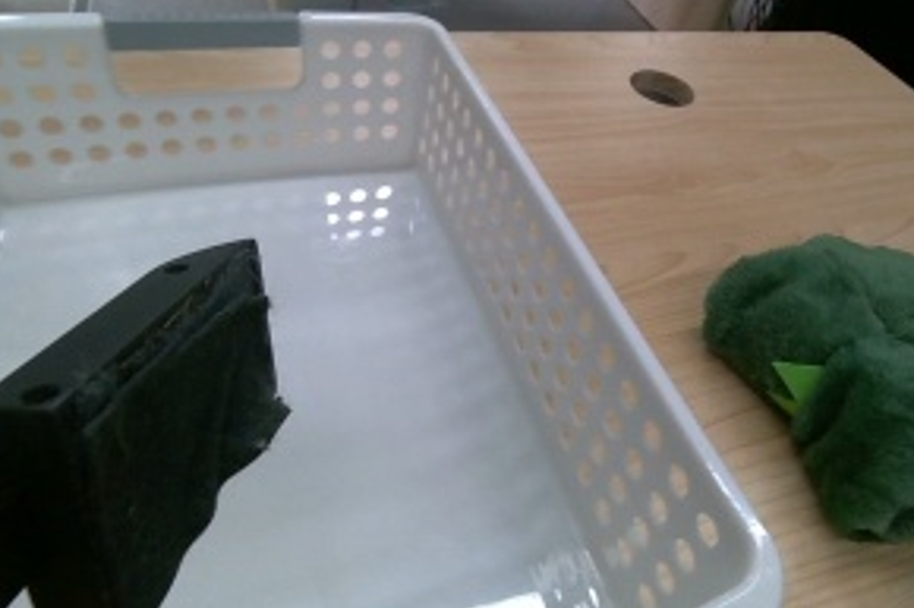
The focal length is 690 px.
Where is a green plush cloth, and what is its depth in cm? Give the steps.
Position in the image: (827, 307)
Edge pixels: (806, 243), (906, 539)
Size in the image = sqrt((906 - 806)^2 + (539 - 243)^2) = 312 px
True size: about 12.6 cm
Depth = focal length * true size / size in the image = 690 * 12.6 / 312 = 27.9 cm
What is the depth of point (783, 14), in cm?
153.6
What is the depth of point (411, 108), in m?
0.356
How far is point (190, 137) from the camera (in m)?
0.322
